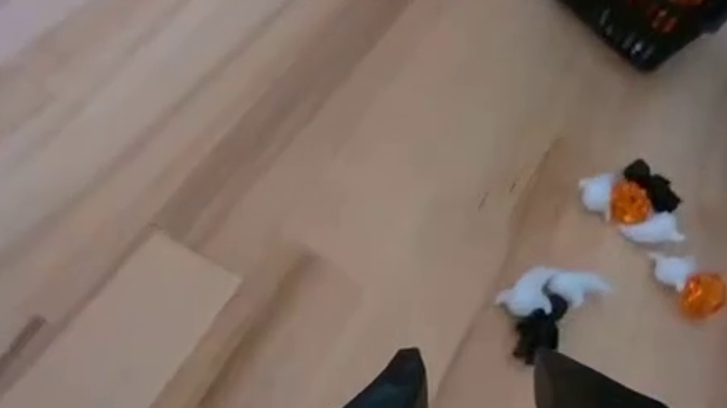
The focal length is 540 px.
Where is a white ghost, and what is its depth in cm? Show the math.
Pixel: (659, 229)
Edge pixels: (620, 230), (677, 226)
Span in pixels = √((677 - 620)² + (230 - 226)²) = 57 px
True span ≈ 3.2 cm
Distance = focal length · true span / span in pixels = 540 · 3.2 / 57 = 30.3 cm
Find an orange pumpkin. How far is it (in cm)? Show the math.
Pixel: (702, 296)
Edge pixels: (679, 295), (726, 295)
Span in pixels = 726 - 679 = 47 px
True span ≈ 2.4 cm
Distance = focal length · true span / span in pixels = 540 · 2.4 / 47 = 27.6 cm
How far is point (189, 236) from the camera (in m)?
0.23
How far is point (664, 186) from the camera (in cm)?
29.9
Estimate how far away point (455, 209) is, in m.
0.27
